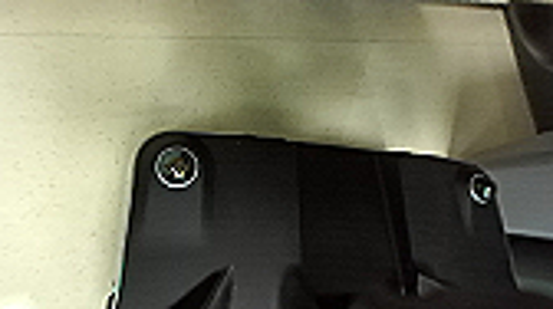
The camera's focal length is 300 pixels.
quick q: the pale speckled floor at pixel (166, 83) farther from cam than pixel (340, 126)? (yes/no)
No
